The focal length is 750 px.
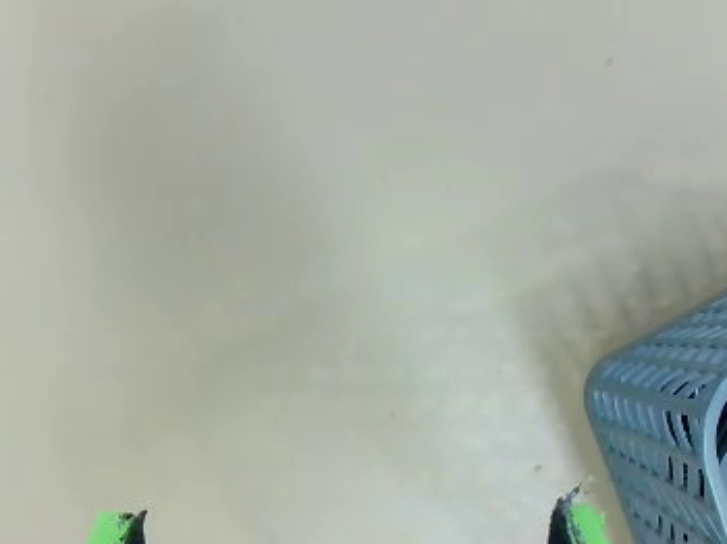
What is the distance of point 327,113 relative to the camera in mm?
316

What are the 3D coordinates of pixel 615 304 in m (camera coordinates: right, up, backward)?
(0.113, -0.014, -0.325)

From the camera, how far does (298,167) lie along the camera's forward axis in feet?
1.03

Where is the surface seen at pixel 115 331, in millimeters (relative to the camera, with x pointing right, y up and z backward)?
(-105, -24, -306)

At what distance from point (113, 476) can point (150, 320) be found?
7.0 centimetres

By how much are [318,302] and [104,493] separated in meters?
0.13

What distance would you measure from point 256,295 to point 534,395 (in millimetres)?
128

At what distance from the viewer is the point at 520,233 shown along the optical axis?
1.056 feet

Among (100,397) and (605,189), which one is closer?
(100,397)

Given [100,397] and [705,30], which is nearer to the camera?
[100,397]

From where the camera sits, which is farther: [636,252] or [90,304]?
[636,252]

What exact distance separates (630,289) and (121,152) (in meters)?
0.23

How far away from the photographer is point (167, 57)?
31.1 centimetres

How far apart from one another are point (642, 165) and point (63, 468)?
0.29 meters

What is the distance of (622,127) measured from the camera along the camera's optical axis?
0.33 m

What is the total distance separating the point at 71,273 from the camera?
1.002ft

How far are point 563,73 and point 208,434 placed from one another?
8.80 inches

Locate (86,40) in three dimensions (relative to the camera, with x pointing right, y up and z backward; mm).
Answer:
(-122, 104, -308)

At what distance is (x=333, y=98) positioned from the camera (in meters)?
0.32

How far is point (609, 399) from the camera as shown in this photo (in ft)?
0.96

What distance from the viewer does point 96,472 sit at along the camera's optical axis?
0.997ft
